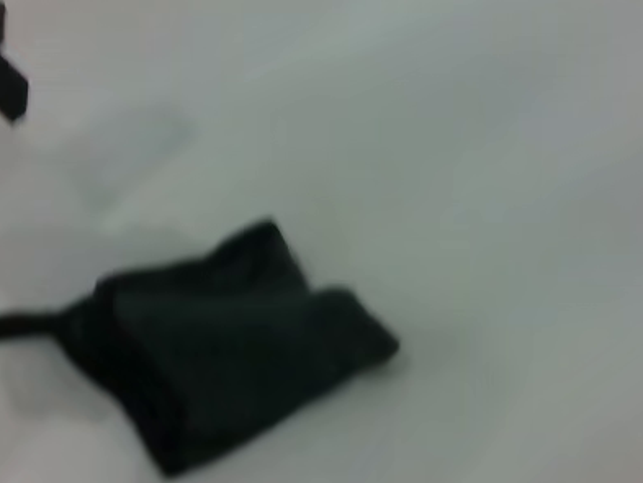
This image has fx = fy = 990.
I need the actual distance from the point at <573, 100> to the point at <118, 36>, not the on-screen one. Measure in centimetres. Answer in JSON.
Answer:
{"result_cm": 25.9}
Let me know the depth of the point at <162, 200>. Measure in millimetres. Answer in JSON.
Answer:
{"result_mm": 463}
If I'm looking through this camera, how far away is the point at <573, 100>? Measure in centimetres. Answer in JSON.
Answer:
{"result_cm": 47.2}
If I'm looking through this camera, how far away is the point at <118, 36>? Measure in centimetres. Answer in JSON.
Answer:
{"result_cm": 57.4}
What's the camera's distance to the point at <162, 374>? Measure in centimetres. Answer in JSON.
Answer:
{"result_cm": 36.1}
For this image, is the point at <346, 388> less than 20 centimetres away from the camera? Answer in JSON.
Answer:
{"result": false}
